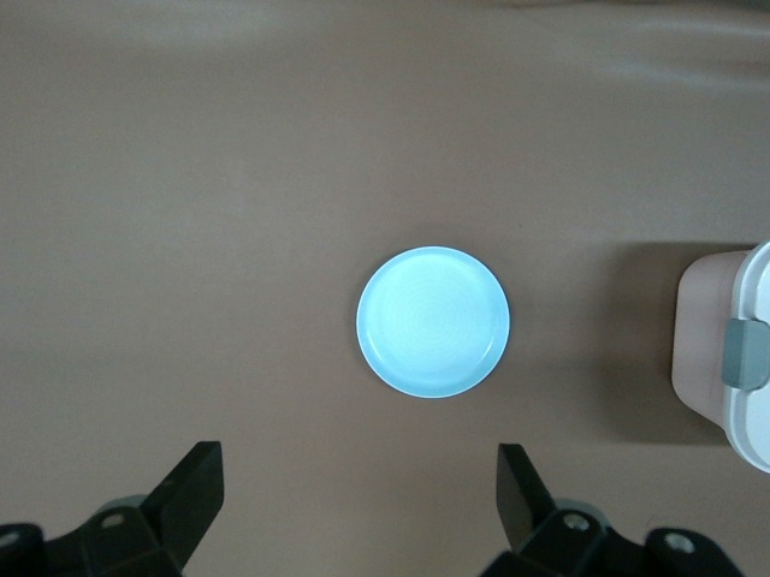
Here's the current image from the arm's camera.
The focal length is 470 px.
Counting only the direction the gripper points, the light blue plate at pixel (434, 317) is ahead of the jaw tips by 418 mm.
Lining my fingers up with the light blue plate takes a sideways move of 67 mm right.
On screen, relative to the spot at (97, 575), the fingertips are higher.
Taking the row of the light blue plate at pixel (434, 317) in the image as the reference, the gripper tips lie below it.
